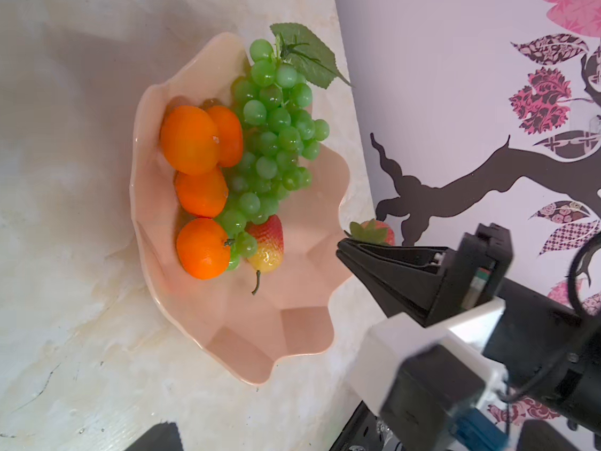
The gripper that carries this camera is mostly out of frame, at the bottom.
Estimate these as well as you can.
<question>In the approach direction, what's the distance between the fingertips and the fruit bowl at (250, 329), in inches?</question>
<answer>Around 6.9 in forward.</answer>
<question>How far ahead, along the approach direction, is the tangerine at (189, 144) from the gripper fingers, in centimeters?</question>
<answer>Approx. 17.1 cm.</answer>
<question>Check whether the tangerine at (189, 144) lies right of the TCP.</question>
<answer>Nope</answer>
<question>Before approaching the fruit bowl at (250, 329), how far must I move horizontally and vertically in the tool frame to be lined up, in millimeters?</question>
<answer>The gripper should go 79 mm to the left and 109 mm down.</answer>
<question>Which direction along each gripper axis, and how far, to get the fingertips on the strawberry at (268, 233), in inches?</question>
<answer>In the gripper's frame, the offset from the fingertips to the strawberry at (268, 233) is 2.7 in to the left, 2.1 in down and 9.2 in forward.</answer>
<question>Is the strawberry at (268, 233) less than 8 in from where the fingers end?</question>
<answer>Nope</answer>
